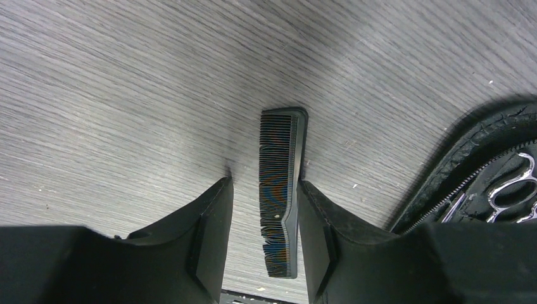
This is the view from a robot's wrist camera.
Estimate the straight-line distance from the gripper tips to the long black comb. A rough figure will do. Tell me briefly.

The gap is 4 cm.

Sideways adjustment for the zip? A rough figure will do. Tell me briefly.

Roughly 12 cm right for the zip.

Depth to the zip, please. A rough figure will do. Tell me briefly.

It's roughly 12 cm from the lens.

